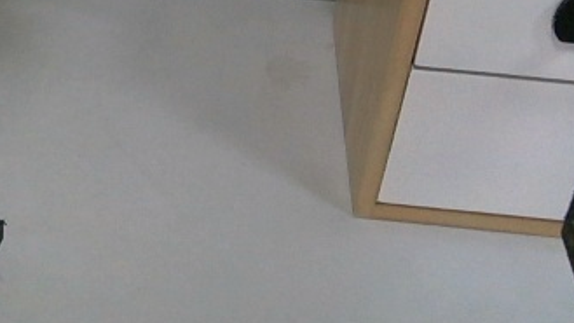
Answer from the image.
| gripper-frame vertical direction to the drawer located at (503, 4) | down |
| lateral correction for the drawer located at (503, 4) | right |
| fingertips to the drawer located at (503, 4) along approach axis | 23.5 cm |
